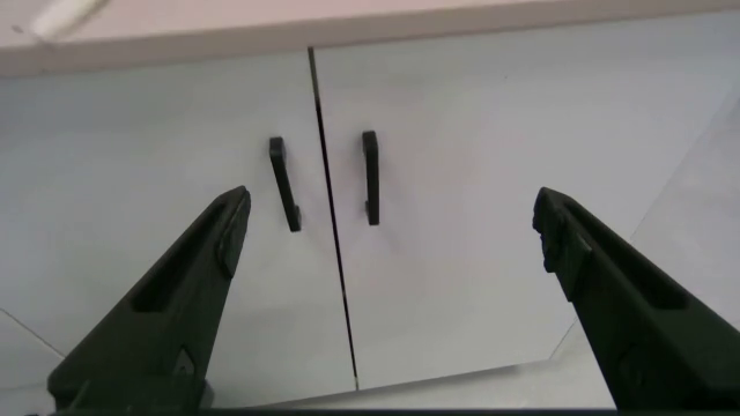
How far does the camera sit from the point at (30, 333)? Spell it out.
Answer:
Forty-eight centimetres.
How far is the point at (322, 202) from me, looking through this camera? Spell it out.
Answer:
Thirty-nine centimetres.
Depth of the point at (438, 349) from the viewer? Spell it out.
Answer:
Sixty-four centimetres.
